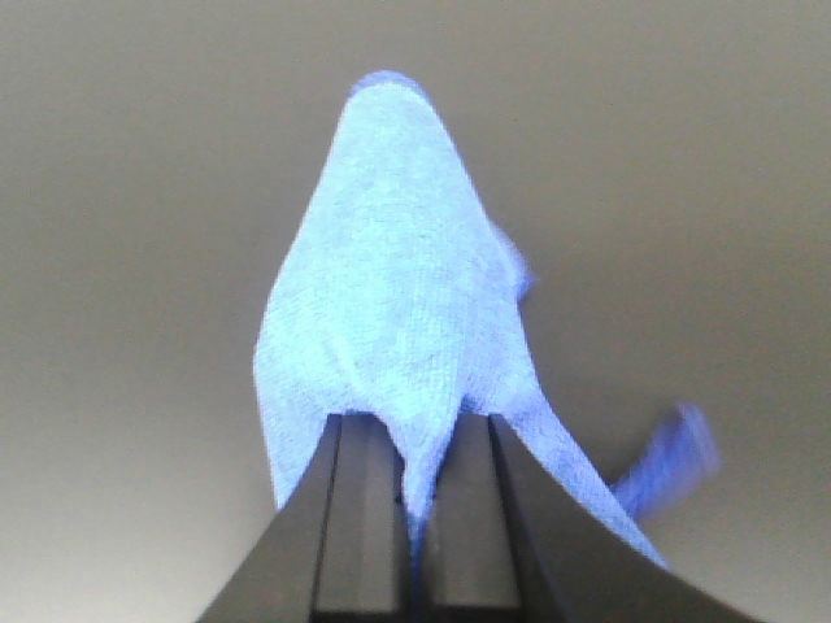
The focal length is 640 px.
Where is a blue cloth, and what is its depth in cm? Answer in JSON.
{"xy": [391, 321], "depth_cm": 11.6}
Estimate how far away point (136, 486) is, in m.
0.178
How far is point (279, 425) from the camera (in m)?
0.131
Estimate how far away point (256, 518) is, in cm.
17.2
